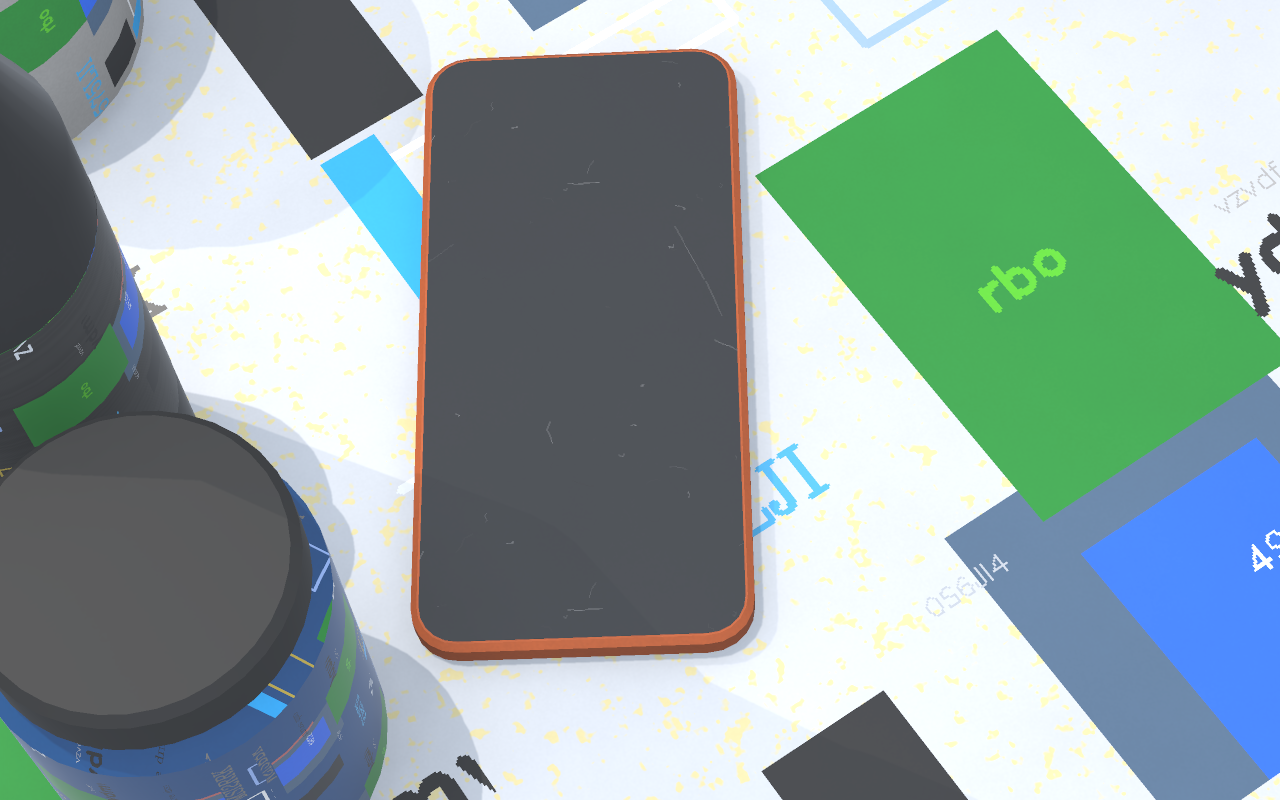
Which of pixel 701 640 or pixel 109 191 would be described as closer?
pixel 701 640

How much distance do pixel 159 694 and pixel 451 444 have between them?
140mm

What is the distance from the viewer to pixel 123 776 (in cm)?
50.5

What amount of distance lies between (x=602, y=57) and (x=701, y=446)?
111mm

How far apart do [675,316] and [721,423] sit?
30mm

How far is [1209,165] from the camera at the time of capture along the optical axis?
0.65m

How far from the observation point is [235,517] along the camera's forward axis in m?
0.51

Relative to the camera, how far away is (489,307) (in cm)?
63.2

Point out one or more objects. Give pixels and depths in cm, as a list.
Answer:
- phone (582, 360): 62.3 cm

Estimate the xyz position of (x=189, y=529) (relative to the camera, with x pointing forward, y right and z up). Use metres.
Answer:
(0.506, -0.085, -0.024)

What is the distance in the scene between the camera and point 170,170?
2.181ft

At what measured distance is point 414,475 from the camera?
0.61 metres

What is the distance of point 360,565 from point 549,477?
0.157 feet

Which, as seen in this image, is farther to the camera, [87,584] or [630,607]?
[630,607]

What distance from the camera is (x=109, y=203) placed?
66.1cm

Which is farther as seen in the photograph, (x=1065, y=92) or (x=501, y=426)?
(x=1065, y=92)

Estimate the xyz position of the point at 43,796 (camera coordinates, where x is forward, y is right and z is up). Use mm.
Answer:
(590, -131, -87)

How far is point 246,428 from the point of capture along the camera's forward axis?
0.63 metres
